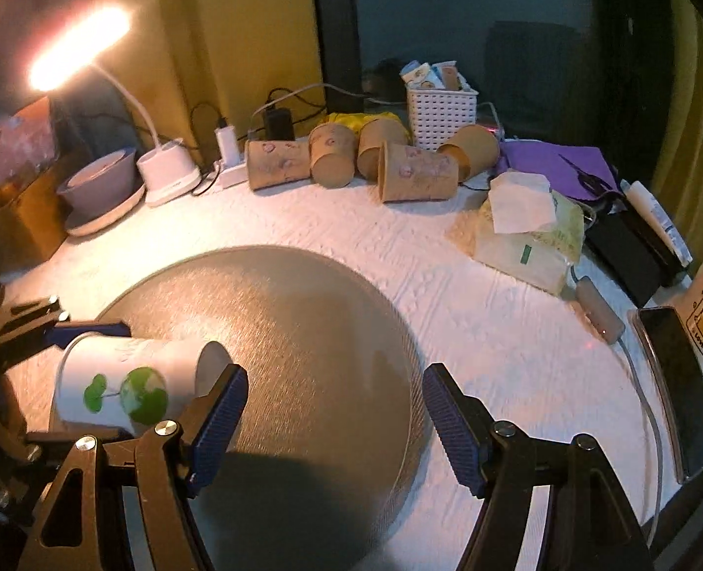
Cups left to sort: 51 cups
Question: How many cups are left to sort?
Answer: There are 51 cups left to sort.

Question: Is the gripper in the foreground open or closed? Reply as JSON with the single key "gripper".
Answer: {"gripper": "open"}

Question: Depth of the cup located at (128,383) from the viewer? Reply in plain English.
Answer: Close to 9cm.

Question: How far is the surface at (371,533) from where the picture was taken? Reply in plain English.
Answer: The camera is 12cm from the surface at (371,533).

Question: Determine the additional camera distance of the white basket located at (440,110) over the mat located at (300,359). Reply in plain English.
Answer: Around 17cm, I think.

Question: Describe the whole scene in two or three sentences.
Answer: Dark robotic gripper fingers reach over a table with a white textured covering and a large round mat, where a white cup with a green leaf design lies on its side. Several brown paper cups are grouped toward the back near a white basket and a glowing lamp. A tissue pack, a purple item, a phone and cables are along the right side.

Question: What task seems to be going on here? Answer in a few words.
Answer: Handling paper cups

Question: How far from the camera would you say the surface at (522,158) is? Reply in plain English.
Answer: 35cm.

